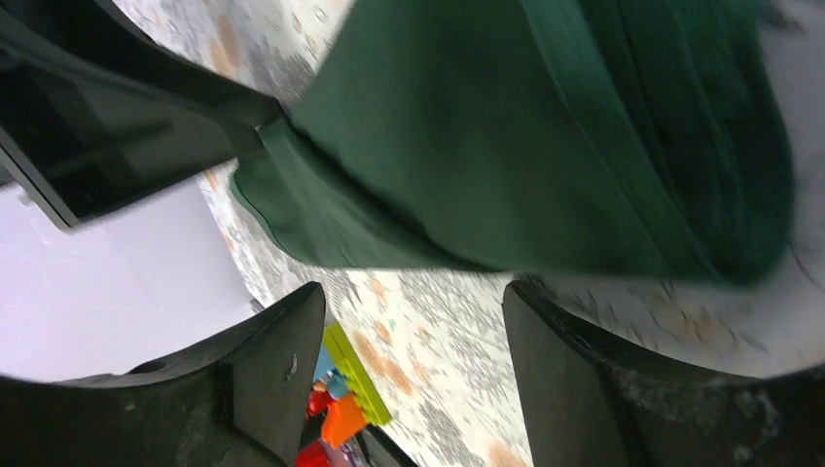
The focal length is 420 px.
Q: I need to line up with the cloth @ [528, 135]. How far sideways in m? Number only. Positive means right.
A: +0.030
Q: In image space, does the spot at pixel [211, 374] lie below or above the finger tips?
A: below
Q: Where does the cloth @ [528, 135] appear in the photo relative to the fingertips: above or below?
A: above
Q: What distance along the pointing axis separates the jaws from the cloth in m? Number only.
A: 0.009
